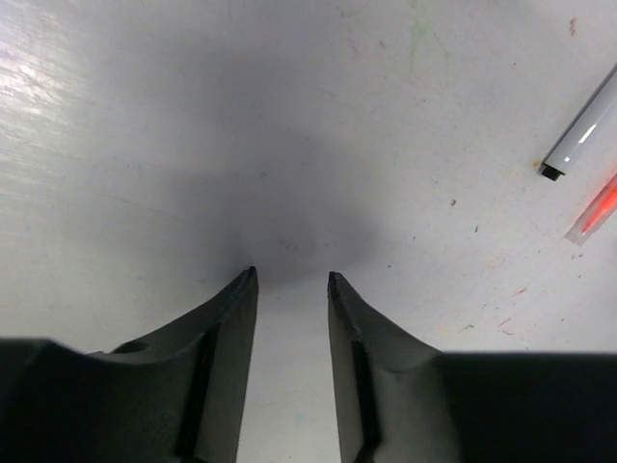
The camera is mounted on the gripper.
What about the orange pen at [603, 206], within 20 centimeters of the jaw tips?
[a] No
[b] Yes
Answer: [b] Yes
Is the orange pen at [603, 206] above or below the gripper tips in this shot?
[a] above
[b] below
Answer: [a] above
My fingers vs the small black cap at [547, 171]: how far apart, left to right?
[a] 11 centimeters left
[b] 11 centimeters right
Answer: [b] 11 centimeters right
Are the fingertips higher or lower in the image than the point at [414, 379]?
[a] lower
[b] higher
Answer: [b] higher
